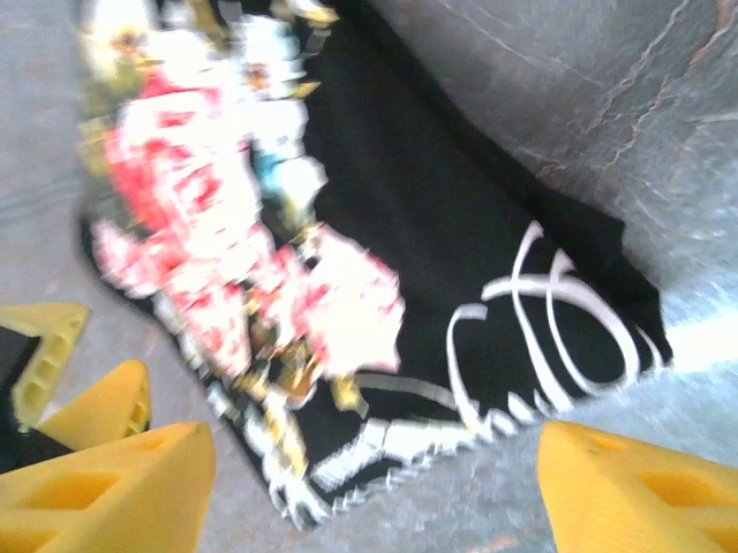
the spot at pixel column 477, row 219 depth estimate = 12.7 centimeters
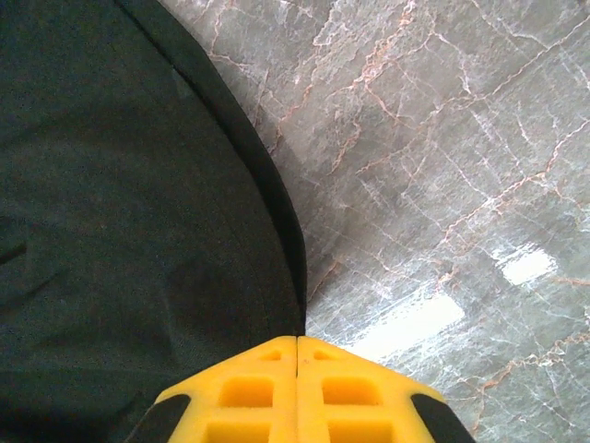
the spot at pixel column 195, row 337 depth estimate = 16.5 centimeters
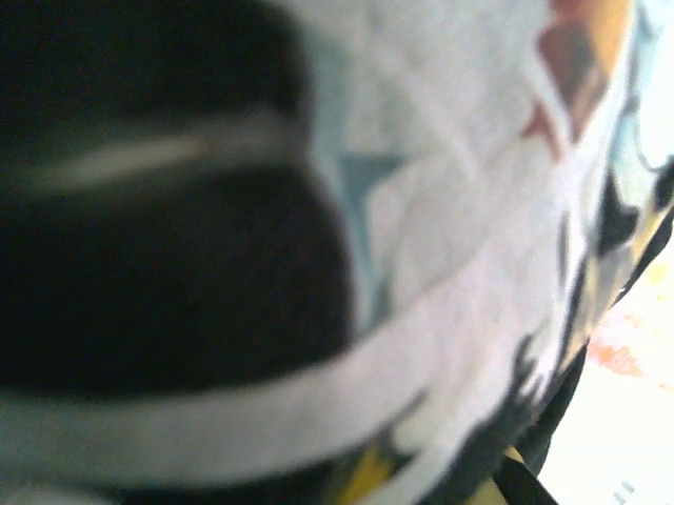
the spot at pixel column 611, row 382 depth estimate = 48.3 centimeters
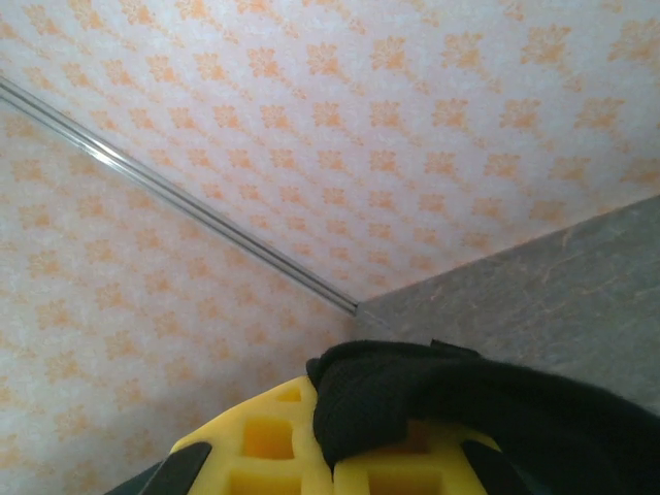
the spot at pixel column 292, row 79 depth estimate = 60.3 centimeters
